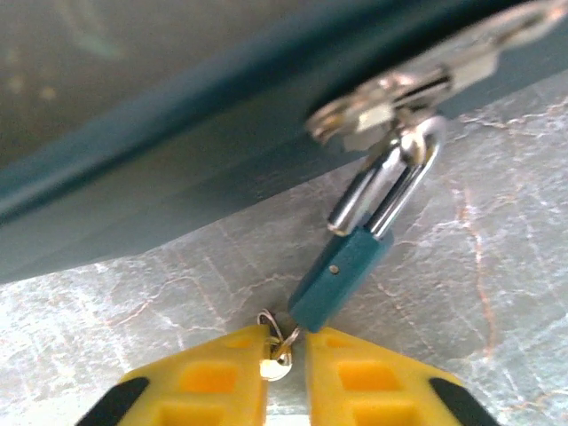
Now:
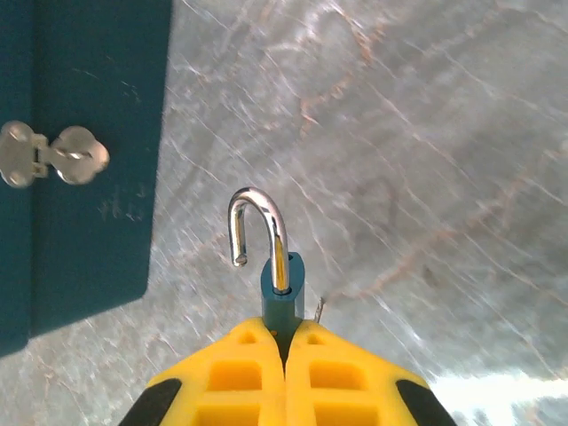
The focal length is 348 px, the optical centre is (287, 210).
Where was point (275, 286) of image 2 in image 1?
moved
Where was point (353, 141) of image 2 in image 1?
out of view
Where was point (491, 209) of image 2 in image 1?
out of view
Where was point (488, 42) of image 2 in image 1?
out of view
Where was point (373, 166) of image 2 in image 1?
out of view
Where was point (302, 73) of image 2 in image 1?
out of view
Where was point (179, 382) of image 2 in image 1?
on the gripper
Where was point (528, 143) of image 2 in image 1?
out of view
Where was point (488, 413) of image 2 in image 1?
out of view
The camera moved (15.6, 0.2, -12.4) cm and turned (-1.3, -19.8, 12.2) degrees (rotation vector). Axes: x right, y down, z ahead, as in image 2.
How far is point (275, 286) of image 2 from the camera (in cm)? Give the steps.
In image 1: it moved, so can't triangulate
Estimated depth ≈ 8.4 cm
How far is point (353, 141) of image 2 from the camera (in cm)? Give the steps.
In image 1: out of view, so can't triangulate
Estimated depth ≈ 12.7 cm
